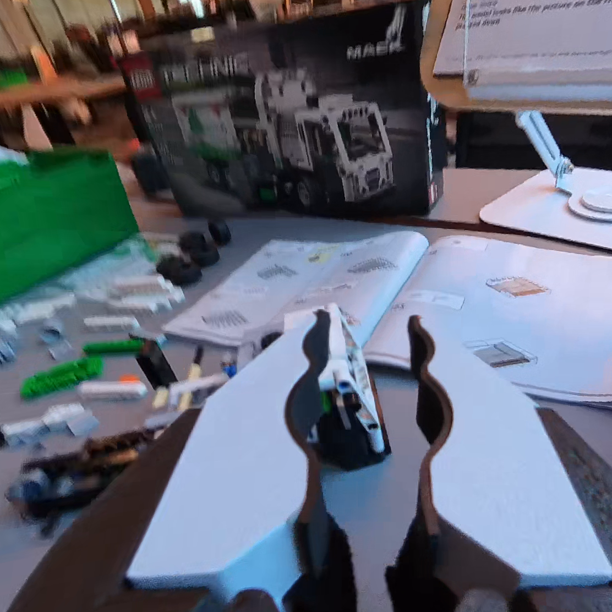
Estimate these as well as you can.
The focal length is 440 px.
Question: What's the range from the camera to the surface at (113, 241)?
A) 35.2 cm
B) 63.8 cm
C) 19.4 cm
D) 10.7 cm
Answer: B

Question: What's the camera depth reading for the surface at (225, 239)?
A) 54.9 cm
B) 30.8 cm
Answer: A

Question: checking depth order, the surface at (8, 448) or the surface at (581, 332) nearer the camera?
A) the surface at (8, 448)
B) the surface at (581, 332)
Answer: B

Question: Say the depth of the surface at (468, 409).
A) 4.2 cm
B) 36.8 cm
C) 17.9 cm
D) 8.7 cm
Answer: D

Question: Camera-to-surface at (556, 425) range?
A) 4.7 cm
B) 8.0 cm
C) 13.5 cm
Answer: B

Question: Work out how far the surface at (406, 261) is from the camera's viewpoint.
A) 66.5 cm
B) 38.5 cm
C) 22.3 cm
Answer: B

